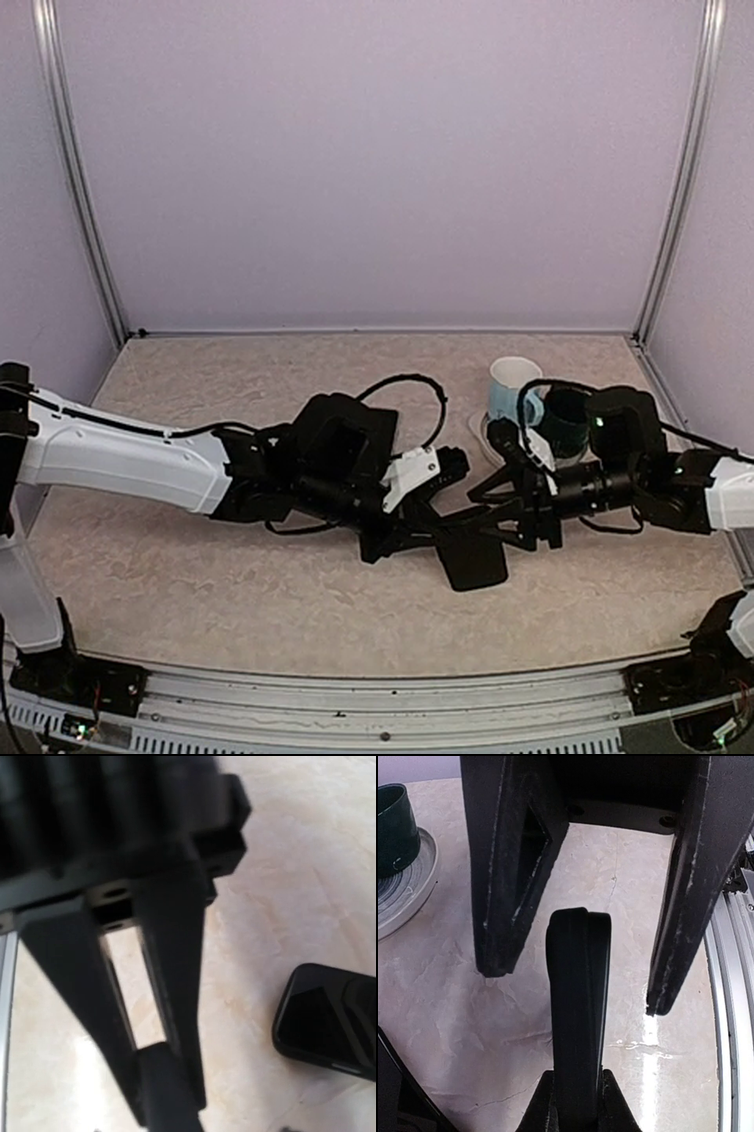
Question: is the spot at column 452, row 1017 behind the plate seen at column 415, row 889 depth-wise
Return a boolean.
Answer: false

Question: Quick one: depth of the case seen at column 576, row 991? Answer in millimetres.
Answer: 72 mm

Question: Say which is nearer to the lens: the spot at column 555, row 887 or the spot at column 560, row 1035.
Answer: the spot at column 560, row 1035

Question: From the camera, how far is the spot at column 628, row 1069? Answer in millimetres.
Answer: 201 mm

